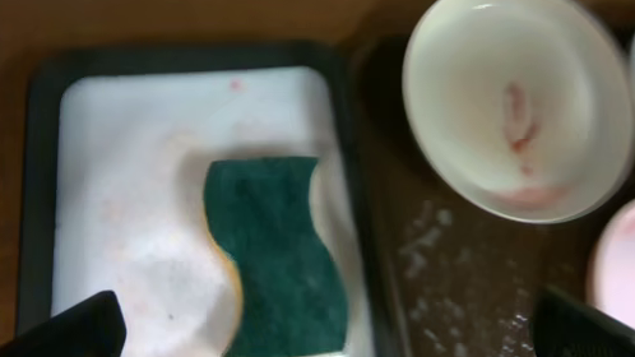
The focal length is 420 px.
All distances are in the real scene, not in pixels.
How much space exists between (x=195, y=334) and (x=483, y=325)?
0.18 metres

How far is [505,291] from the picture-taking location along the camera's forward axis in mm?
284

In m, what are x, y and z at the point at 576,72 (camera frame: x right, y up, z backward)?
(0.213, 0.087, -0.329)

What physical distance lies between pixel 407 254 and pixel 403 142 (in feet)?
0.27

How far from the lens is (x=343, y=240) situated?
10.44 inches

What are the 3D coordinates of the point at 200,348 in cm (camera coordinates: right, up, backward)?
(-6.5, -9.5, -23.6)

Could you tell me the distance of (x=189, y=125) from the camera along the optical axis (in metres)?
0.27

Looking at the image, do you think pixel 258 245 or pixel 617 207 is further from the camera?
pixel 617 207

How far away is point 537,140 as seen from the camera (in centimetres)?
31.5

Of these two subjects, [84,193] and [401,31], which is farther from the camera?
[401,31]

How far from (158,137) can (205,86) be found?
1.85 inches

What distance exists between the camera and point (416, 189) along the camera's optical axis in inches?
11.62

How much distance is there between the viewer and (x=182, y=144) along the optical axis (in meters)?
0.27

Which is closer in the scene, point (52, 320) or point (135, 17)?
point (52, 320)

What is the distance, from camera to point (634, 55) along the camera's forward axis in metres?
0.33

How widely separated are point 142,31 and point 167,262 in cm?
17.1

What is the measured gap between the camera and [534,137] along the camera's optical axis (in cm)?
31.5
